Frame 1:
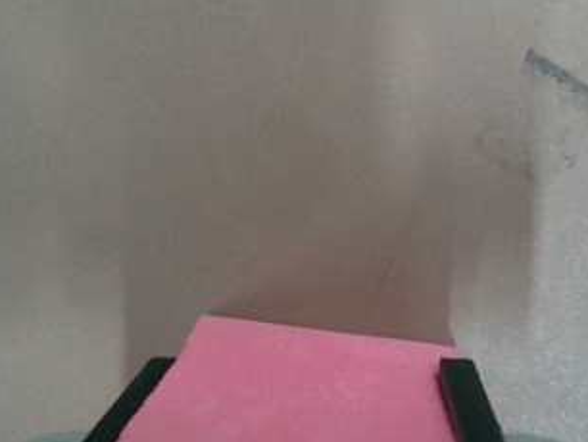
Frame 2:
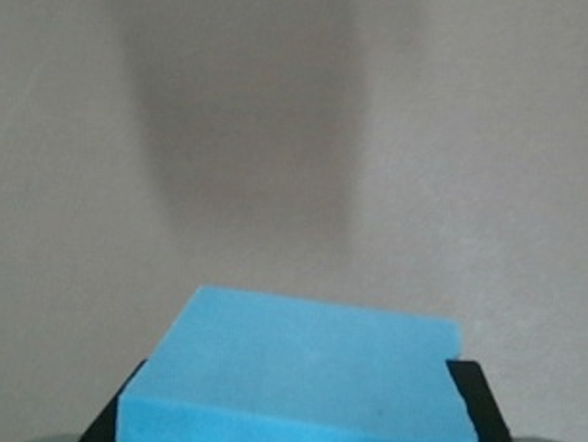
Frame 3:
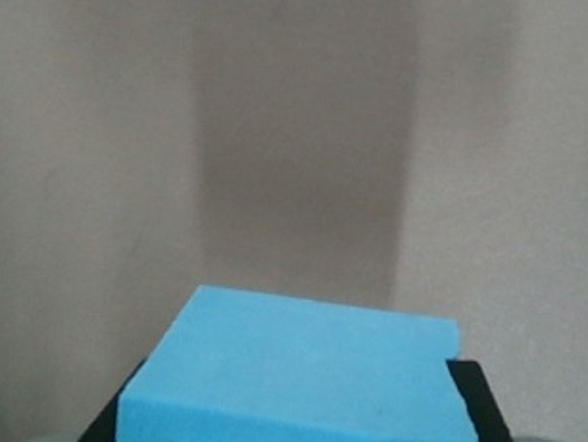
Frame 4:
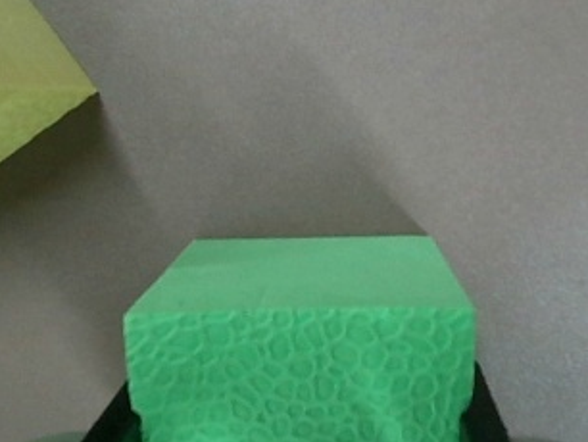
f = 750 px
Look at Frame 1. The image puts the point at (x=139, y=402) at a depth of 5.6 inches.
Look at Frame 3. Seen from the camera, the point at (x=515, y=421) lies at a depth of 10.2 inches.
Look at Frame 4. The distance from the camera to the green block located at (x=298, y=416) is 5.4 inches.
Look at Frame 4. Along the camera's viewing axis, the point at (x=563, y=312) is 7.6 inches out.
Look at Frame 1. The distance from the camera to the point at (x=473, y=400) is 5.5 inches.
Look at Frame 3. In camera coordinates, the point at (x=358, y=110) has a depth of 9.6 inches.
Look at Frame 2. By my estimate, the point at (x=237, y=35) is 10.0 inches from the camera.
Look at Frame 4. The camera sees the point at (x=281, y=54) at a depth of 7.3 inches.
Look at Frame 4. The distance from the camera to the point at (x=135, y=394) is 5.5 inches.
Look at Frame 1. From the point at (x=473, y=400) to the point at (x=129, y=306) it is 3.2 inches.
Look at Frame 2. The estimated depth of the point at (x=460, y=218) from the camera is 10.5 inches.
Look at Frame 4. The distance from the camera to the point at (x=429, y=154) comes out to 7.3 inches.
